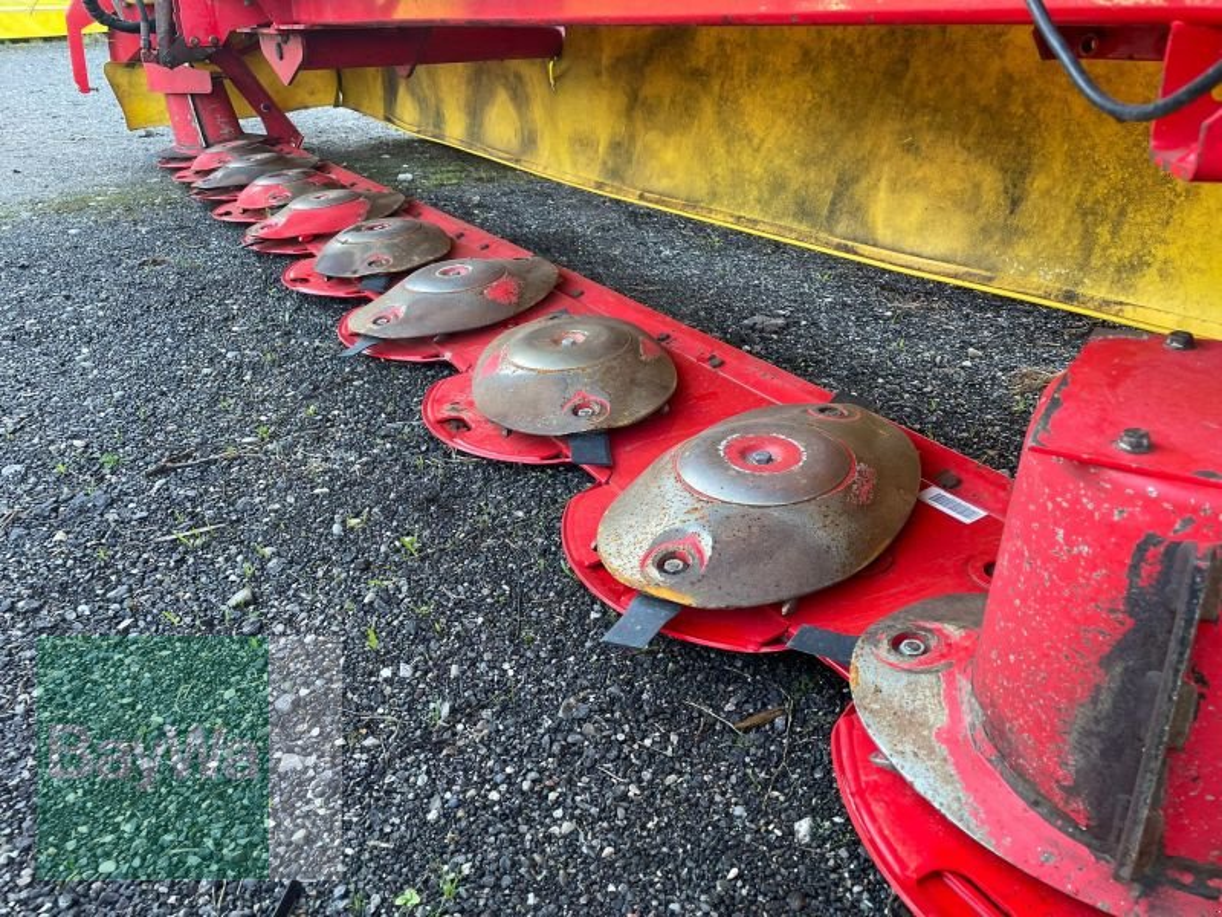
> The yellow sheet metal panel near (283, 95) is how far from the rusty metal disc cap near (762, 508)?
A: 4.12 m
B: 1.90 m
C: 2.80 m
C
> Tell me the distance between the point at (868, 683) and the black mower blade near (642, 622).
A: 0.25 m
B: 0.15 m
A
> The yellow sheet metal panel near (283, 95) vs the rusty metal disc cap near (762, 508): how much deeper into the scene is the first?
A: 0.76 m
B: 1.32 m
C: 4.01 m
D: 2.30 m
D
> How far off is the point at (868, 683) from whoever took this picture?
A: 0.60 m
B: 1.19 m
B
> What's the camera's distance to the black mower blade near (642, 622)?
A: 0.70 m
B: 1.32 m
B
